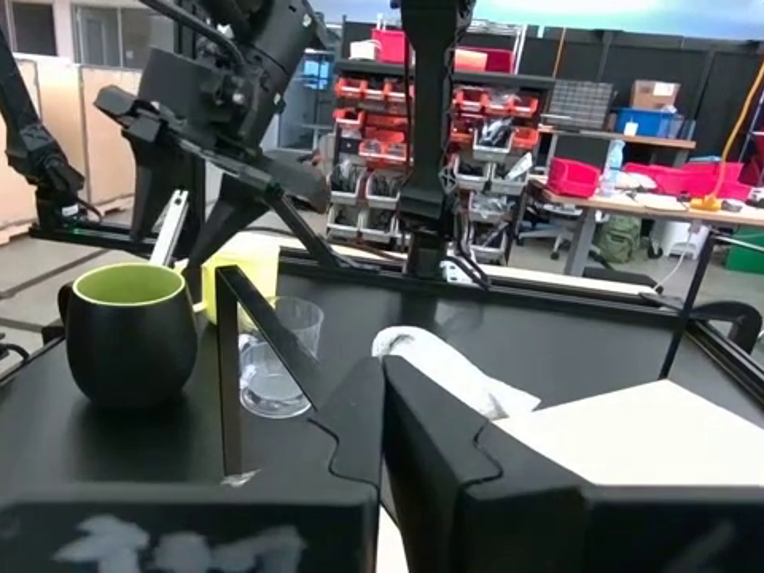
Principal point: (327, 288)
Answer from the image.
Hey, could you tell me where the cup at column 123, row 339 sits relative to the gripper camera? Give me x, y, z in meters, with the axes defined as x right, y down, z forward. [-0.155, 0.038, 0.390]
